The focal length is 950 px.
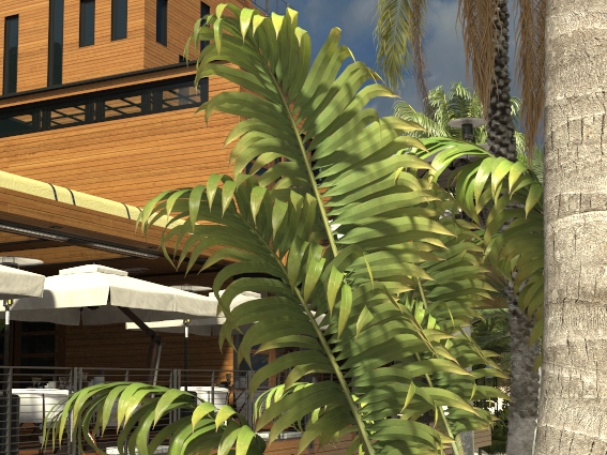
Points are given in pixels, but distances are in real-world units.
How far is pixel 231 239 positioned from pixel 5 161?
18.2 m

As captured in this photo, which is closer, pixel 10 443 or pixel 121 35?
pixel 10 443

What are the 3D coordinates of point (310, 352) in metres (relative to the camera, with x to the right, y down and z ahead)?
(0.03, 0.51, 3.82)

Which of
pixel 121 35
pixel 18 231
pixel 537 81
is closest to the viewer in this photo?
pixel 537 81

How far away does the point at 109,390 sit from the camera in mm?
3686

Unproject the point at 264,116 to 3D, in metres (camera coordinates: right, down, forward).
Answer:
(-0.15, -0.45, 3.86)

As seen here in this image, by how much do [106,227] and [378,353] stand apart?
417 inches

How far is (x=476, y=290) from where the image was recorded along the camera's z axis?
6191mm

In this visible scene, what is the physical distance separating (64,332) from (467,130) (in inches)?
354

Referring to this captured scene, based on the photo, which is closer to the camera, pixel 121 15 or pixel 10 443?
pixel 10 443

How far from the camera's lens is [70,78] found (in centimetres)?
3105

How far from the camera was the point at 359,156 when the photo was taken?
379 cm

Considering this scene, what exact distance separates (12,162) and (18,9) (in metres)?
13.6

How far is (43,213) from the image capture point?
1267 cm

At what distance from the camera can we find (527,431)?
1190 centimetres

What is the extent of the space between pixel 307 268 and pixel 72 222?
10.3 m

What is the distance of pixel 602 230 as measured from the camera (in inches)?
92.5

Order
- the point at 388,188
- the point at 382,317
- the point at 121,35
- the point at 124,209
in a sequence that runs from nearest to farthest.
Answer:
the point at 382,317 < the point at 388,188 < the point at 124,209 < the point at 121,35

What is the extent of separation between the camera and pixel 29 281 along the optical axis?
9.20 m

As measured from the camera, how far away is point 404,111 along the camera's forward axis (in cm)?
4341

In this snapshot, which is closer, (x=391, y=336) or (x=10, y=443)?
(x=391, y=336)

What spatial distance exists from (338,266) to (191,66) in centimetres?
1587

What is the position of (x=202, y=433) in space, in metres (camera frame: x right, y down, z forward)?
(-0.37, 0.76, 3.51)
